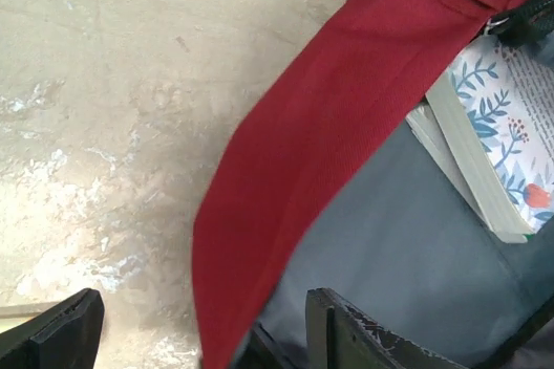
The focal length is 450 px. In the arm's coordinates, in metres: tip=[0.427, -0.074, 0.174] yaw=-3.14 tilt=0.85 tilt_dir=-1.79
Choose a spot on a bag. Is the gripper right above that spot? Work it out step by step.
Bag: pixel (450, 292)
Going straight down, the gripper lands at: (162, 258)
Gap right in the image: about 0.217 m
Gap up in the image: about -0.028 m
Image right, in the arm's axes = (cos(yaw), sin(yaw)) = (cos(-3.14), sin(-3.14)) = (-1.000, -0.002)
Image up, in the arm's axes = (-sin(yaw), cos(yaw)) = (0.002, -1.000)
Move = gap right * image right + gap up * image up = 0.217 * (-1.000, -0.002) + (-0.028) * (0.002, -1.000) = (-0.217, 0.028) m
New position = tip + move = (0.427, -0.074) + (-0.217, 0.028) = (0.210, -0.046) m
Distance to move = sqrt((-0.217)^2 + 0.028^2) = 0.219 m
Lined up (within 0.02 m)? 0.219 >= 0.02, so no
